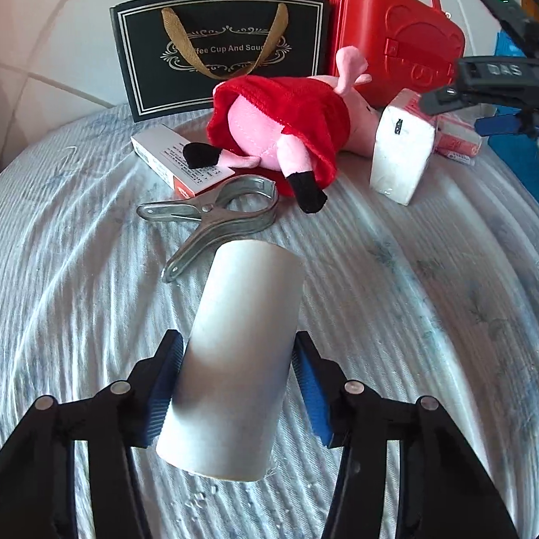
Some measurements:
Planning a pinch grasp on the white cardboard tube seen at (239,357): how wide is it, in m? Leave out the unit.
0.042

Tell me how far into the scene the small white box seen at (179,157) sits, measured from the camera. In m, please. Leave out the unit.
0.216

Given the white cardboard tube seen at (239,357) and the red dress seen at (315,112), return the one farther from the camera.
red dress

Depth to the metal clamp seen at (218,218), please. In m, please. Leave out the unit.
0.181

